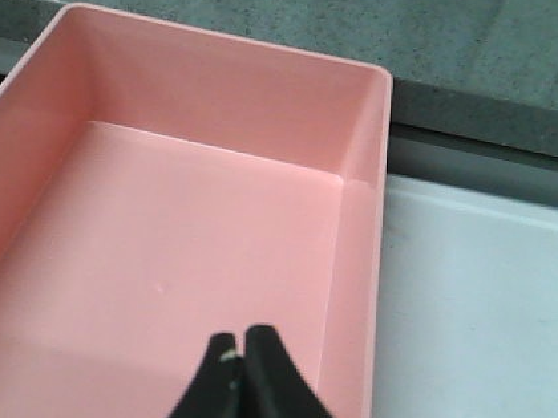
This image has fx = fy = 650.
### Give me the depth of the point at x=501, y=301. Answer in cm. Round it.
47 centimeters

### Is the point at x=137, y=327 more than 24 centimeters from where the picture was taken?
yes

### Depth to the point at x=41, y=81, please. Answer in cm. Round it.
43 centimeters

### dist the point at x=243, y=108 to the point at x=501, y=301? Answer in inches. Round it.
9 inches

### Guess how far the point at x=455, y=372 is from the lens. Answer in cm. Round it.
43 centimeters

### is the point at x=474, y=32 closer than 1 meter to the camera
yes

